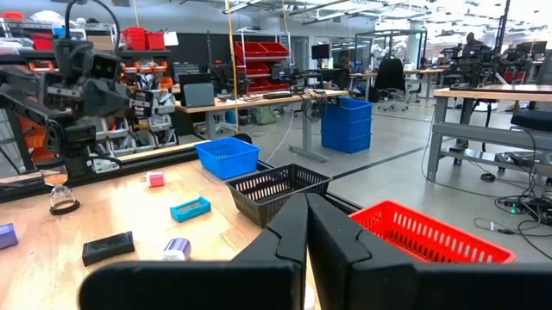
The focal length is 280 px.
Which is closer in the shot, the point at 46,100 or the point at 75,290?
the point at 75,290

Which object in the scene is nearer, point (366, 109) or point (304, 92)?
point (304, 92)

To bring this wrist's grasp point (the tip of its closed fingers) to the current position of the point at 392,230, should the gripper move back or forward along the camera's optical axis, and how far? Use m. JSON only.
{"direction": "forward", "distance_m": 0.274}

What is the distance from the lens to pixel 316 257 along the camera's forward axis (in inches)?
3.32

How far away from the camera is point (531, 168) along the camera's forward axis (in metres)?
2.011

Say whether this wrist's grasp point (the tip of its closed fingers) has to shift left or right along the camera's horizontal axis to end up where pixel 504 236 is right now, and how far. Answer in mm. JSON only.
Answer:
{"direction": "right", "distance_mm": 1366}

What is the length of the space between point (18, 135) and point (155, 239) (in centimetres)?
265.0

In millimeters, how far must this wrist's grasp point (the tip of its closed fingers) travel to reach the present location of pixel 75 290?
357

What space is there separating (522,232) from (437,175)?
3.090 ft

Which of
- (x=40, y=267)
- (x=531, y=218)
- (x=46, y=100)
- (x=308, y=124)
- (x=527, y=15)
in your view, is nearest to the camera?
(x=40, y=267)

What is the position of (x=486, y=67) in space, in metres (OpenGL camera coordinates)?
(1.762, 0.760, -2.335)

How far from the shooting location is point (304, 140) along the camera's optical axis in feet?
10.780

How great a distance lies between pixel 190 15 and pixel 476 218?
445.7cm

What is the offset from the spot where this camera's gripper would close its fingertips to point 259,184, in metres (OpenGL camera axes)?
(-0.044, -0.031, -0.402)

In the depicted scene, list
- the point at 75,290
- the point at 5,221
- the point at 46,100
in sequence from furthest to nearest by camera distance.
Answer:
the point at 5,221 > the point at 46,100 > the point at 75,290

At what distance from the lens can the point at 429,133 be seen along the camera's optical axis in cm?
390.1

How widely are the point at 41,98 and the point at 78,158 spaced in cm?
21.8

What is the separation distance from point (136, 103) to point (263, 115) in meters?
4.330

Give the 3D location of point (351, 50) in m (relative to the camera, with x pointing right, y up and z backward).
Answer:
(1.336, 1.934, -5.026)

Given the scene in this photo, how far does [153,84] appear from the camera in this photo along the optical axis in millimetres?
2195

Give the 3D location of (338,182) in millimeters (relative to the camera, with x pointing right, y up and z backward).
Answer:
(563, -228, -2578)

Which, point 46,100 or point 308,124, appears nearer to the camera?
point 46,100

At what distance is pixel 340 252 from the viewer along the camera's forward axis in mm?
64

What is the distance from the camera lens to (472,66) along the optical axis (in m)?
2.294

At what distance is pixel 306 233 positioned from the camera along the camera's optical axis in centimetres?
7.5

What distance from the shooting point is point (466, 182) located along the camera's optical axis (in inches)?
95.12

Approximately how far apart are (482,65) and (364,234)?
289.3cm
